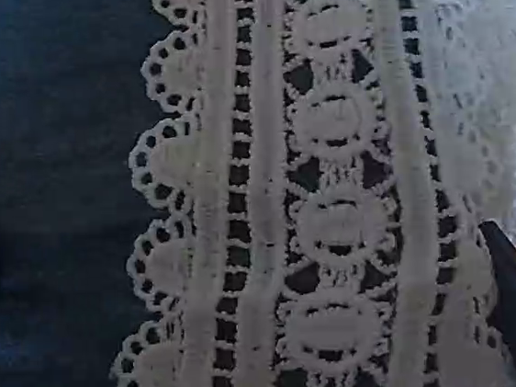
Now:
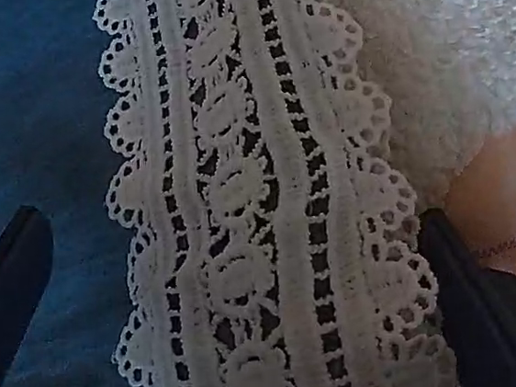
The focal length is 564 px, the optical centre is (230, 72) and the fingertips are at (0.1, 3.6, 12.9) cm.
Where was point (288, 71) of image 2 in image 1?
[426, 100]
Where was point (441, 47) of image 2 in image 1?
out of view
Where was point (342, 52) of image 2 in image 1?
[471, 97]
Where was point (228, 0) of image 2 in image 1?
out of view
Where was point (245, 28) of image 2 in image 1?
[382, 26]
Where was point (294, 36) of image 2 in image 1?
[433, 59]
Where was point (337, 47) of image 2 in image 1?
[467, 89]
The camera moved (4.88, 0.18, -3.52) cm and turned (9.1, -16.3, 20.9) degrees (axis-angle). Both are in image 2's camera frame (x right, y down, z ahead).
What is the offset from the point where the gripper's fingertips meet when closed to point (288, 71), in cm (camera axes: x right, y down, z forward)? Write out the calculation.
Match in image 1: (426, 100)
Lens distortion: small
Corrected for the turn = (426, 100) rotated by (-9.1, 16.3, -20.9) degrees = (646, 84)
Shift in x = 646 - 288 = 358 px
Pixels from centre = 646 - 230 = 416 px
Depth = (focal length × move right - pixels from centre × move ahead) / shift = (564 × 4.88 - 416 × (-3.52)) / 358 = (2752.32 - (-1464.32)) / 358 = 4216.64 / 358 = 11.8 cm
Right of the camera = (x - centre x) × depth / focal length = (288 - 230) × 11.8 / 564 = 1.2 cm
Down from the camera = (y - centre y) × depth / focal length = (71 - 72) × 11.8 / 564 = 0.0 cm
Offset = (right, down, depth) - fingertips = (1.2, 0.0, 11.8) - (0.1, 3.6, 12.9) = (1.1, -3.6, -1.1) cm
Would closing now pinch that exact spot? no
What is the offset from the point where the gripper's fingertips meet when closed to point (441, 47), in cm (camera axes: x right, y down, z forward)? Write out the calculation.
Match in image 1: out of view, so can't triangulate
Depth by eye ≈ 12.1 cm
Right of the camera ≈ 4.8 cm
Down from the camera ≈ -0.6 cm
Offset = (right, down, depth) - fingertips = (4.8, -0.6, 12.1) - (0.1, 3.6, 12.9) = (4.7, -4.2, -0.8) cm
Would closing now pinch that exact spot? no
